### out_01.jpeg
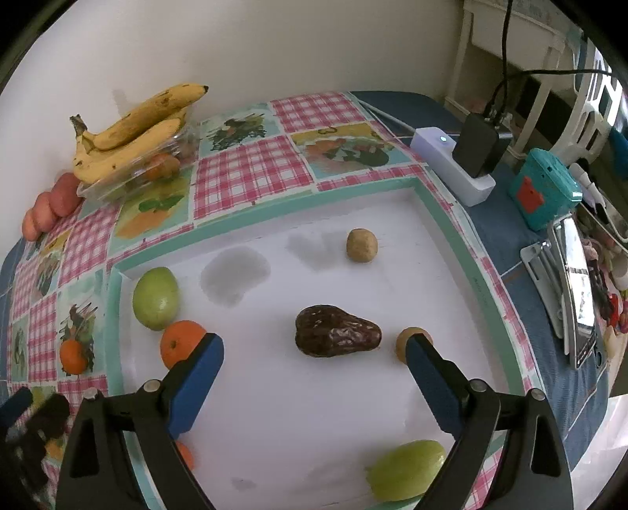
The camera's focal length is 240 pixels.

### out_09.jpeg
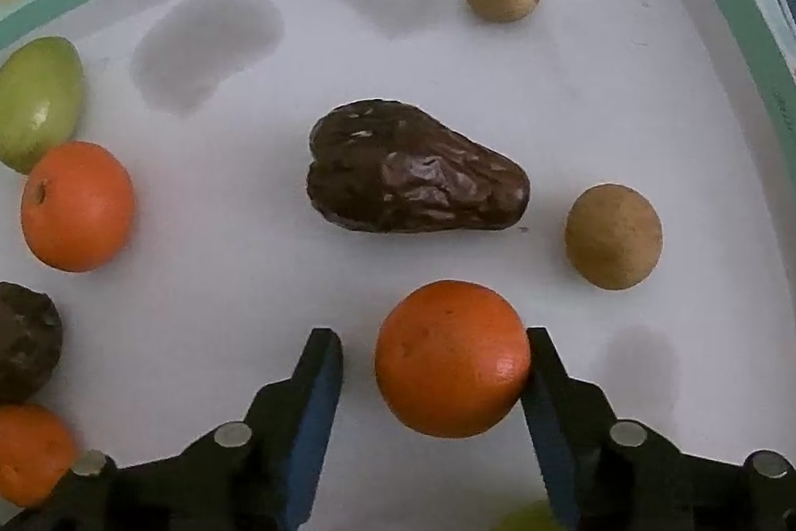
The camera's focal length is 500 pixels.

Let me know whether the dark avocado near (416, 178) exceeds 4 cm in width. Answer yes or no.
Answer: no
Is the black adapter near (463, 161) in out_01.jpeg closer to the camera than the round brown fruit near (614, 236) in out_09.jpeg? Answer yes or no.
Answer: no
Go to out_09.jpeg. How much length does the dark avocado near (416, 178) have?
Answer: roughly 5.2 cm
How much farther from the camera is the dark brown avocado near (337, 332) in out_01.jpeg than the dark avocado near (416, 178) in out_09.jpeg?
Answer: 2.6 cm
